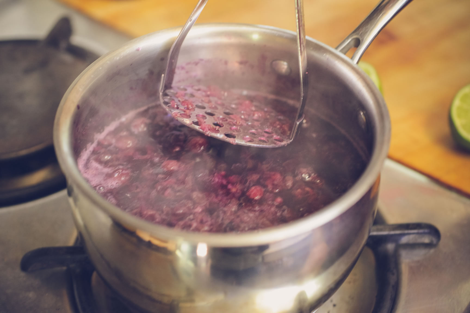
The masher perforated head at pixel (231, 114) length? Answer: close to 8.7 centimetres
